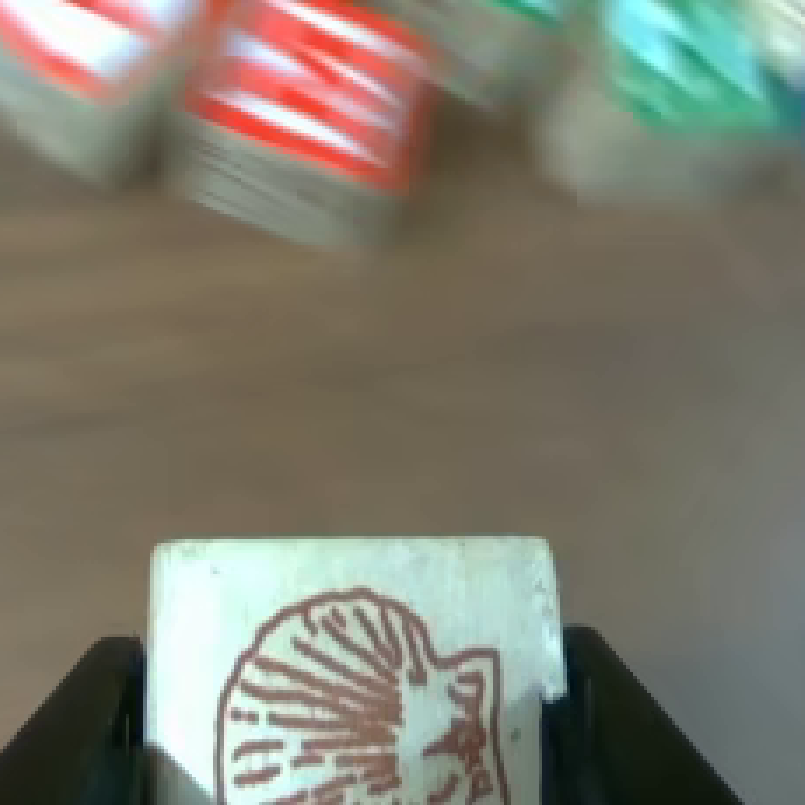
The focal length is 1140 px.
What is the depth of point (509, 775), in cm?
8.1
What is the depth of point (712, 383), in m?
0.22
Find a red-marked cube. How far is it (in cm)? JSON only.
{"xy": [68, 8], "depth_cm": 18.2}
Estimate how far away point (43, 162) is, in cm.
20.4
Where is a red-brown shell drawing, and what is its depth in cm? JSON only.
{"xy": [358, 736], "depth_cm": 8.0}
